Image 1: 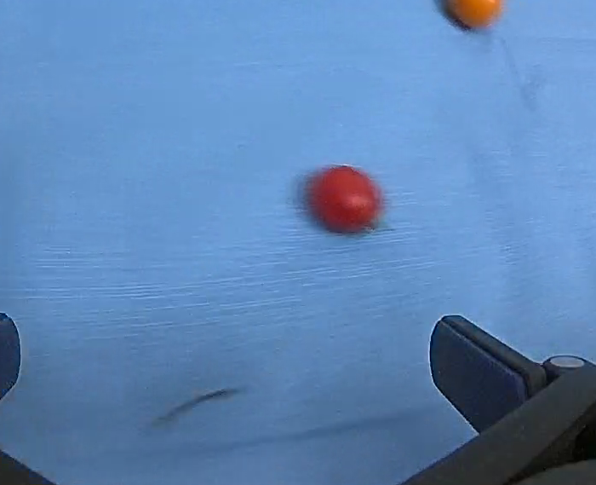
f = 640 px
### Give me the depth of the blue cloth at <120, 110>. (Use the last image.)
Roughly 30.2 cm

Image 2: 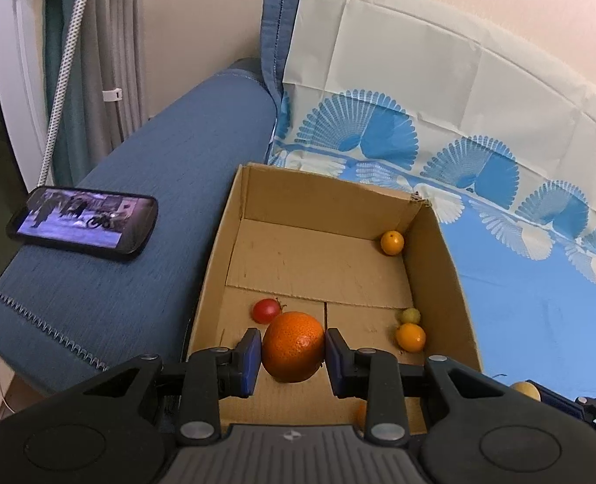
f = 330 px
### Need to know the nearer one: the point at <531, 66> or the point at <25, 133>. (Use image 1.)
The point at <25, 133>

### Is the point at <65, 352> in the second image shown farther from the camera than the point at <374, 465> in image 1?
No

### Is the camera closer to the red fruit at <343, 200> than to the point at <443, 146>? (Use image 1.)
Yes

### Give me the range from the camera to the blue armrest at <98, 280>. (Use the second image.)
Roughly 23.4 cm

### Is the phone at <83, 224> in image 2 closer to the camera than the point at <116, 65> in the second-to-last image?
Yes

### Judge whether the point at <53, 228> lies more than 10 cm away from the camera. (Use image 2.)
Yes

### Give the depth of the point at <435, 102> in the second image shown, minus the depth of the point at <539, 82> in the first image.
23.3 cm

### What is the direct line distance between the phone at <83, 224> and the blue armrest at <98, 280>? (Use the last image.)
Roughly 5.9 cm

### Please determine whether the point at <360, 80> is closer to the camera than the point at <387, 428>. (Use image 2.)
No

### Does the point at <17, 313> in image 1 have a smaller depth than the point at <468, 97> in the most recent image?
Yes

